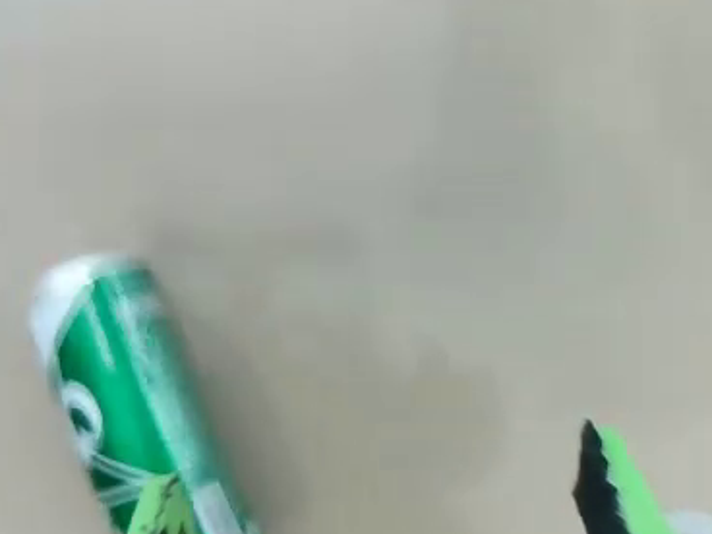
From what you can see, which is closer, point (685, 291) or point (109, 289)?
point (109, 289)

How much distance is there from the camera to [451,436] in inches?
11.21

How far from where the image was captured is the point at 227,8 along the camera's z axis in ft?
0.998

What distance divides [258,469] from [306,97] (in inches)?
6.29

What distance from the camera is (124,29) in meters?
0.300

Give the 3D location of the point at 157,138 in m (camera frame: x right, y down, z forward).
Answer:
(-0.086, -0.057, 0.294)

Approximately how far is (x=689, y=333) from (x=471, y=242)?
11.1 cm

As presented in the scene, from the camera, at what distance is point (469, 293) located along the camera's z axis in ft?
0.960

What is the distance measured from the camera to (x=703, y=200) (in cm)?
30.4

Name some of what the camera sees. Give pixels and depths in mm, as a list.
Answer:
- can (140,422): 227 mm

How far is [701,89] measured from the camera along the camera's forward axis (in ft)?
1.022

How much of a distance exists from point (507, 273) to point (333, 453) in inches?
4.15

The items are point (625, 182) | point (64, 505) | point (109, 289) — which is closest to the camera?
point (109, 289)

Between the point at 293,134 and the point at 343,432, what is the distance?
0.419 ft

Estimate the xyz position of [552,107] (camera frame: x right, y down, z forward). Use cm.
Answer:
(8.9, -7.3, 30.6)

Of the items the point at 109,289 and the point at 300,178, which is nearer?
the point at 109,289

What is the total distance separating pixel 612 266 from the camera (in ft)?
0.977

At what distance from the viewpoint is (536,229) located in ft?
0.977
